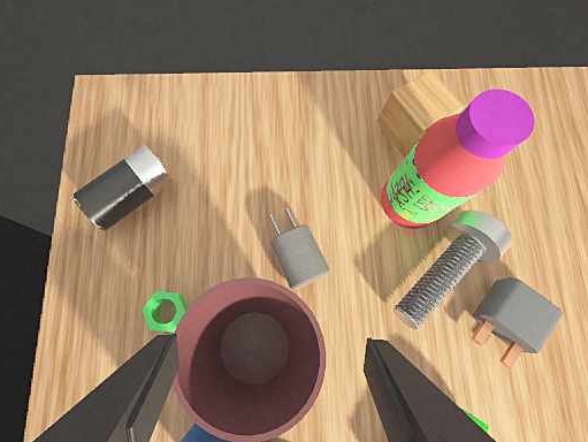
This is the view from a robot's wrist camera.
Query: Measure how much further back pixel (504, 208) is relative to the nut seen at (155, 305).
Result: 4.8 cm
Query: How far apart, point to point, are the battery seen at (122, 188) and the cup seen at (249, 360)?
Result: 14.6 cm
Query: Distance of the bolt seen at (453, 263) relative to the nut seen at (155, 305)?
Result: 20.2 cm
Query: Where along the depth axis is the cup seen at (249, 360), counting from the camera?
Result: 22.8 cm
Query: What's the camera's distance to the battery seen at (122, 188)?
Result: 23.1 cm
